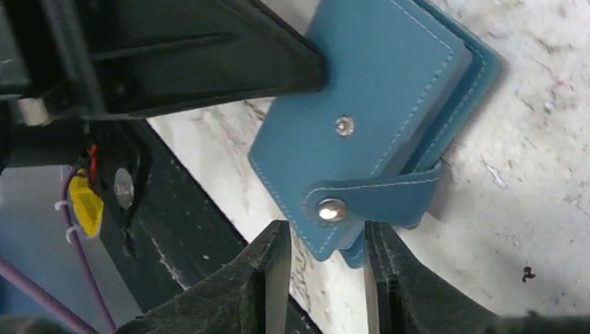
From where this photo was taken, how far away is the surface at (545, 65)?
Answer:
14.5 cm
The surface at (269, 160) further away than the surface at (528, 191)?
Answer:
yes
Work out whether the surface at (201, 126) or the surface at (495, 241) is the more distant one.
Answer:
the surface at (201, 126)
